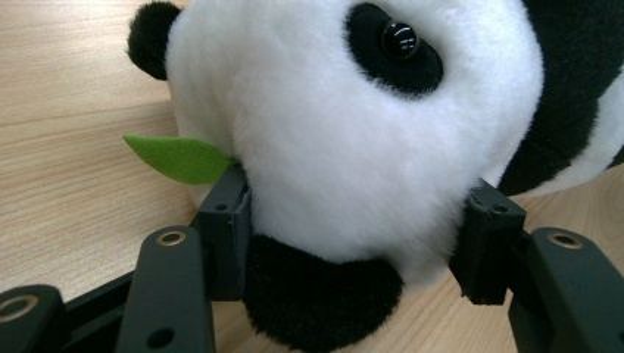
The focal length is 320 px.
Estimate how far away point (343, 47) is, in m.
0.081
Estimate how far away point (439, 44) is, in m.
0.085
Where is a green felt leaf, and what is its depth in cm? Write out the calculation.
Pixel: (177, 158)
Endpoints: (175, 180), (180, 137)
Span in pixels = sqrt((180 - 175)^2 + (180 - 137)^2) = 43 px
Actual span ≈ 1.4 cm
Distance = focal length * actual span / span in pixels = 320 * 1.4 / 43 = 10.4 cm
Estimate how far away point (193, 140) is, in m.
0.097
